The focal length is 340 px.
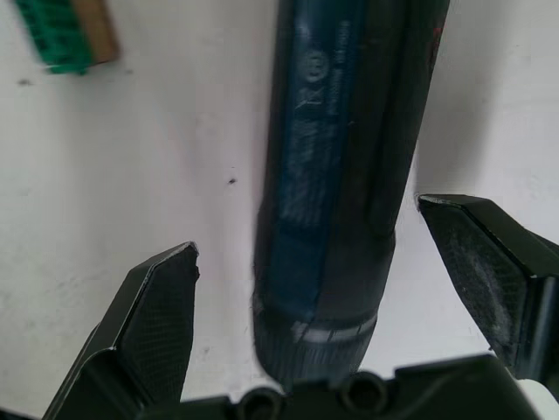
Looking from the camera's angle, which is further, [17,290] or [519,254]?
[17,290]

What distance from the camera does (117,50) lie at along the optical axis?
0.109 m

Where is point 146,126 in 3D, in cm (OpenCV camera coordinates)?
(-4.6, -2.8, 11.7)

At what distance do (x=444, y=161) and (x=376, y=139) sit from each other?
0.040 m

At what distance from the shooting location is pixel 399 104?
0.250 feet

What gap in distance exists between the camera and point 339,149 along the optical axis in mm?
76

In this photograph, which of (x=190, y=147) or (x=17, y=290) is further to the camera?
(x=17, y=290)

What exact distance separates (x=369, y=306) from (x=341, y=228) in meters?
0.029

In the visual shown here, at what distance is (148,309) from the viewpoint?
0.074 m

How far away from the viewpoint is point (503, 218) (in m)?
0.075

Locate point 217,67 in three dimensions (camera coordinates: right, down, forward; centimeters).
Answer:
(-1.9, -4.3, 10.3)

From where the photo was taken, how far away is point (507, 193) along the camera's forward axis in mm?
106

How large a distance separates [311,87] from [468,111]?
0.055 m

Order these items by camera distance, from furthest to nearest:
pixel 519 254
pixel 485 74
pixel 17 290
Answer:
1. pixel 17 290
2. pixel 485 74
3. pixel 519 254

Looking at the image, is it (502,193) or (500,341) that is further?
(502,193)

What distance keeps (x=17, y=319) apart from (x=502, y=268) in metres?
0.215

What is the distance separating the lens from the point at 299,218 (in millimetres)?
84

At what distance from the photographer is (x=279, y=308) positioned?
0.095 m

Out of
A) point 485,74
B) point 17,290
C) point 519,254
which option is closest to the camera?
point 519,254

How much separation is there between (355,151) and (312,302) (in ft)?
0.135

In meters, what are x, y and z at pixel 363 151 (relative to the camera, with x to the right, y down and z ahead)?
(0.019, -0.013, 0.077)

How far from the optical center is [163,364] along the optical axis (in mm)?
74

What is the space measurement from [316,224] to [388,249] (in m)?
0.023
